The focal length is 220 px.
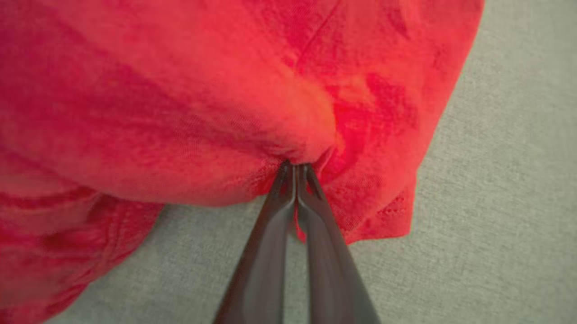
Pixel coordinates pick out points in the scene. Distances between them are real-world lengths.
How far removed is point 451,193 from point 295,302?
0.09 meters

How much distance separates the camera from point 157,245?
0.09 metres

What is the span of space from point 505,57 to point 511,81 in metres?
0.02

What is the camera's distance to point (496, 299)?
10.7cm

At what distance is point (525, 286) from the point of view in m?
0.11

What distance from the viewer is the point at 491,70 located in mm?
129

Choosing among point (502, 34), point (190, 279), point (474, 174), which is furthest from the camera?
point (502, 34)

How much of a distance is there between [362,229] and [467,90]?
100mm

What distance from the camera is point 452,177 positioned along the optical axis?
111 mm

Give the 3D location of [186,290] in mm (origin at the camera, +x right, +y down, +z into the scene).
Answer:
(-43, 59, 92)

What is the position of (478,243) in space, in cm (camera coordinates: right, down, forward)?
(9.8, 4.6, 10.8)

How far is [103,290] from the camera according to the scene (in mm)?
89

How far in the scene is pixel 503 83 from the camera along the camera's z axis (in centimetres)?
12.8

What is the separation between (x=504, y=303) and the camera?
0.353 feet

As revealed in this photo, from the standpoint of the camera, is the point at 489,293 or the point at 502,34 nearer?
the point at 489,293

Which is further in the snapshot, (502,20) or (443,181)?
(502,20)

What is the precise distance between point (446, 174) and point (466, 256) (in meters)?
0.04

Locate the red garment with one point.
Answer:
(180, 98)
